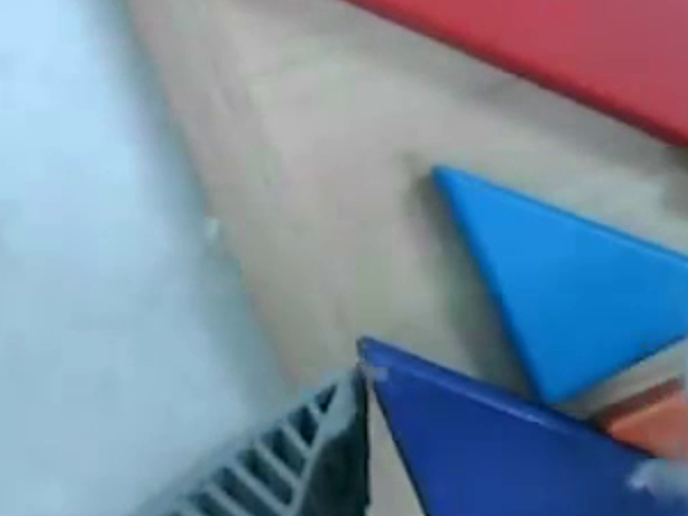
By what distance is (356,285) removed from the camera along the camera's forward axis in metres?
0.141

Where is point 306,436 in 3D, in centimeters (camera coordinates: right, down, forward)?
(-0.4, 2.0, 11.8)

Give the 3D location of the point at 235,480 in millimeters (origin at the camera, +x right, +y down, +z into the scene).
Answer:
(-11, 22, 107)

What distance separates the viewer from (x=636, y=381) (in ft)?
0.460

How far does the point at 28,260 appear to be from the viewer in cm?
14.2

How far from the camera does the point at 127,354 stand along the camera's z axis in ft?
0.468

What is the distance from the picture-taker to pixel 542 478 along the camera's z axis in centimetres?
13.8

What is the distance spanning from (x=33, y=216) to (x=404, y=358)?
5.3 centimetres

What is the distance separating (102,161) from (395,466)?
0.057m

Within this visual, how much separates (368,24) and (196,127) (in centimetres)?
2.7

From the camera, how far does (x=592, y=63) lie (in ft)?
0.440

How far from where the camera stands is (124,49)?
0.458ft

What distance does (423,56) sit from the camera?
0.462 ft

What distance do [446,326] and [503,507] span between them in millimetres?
25

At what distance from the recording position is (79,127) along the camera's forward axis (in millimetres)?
141

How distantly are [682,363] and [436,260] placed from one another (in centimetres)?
3.6

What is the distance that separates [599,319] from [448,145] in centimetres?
3.1

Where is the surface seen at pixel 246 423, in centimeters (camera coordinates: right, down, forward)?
(-1.3, 2.2, 14.4)
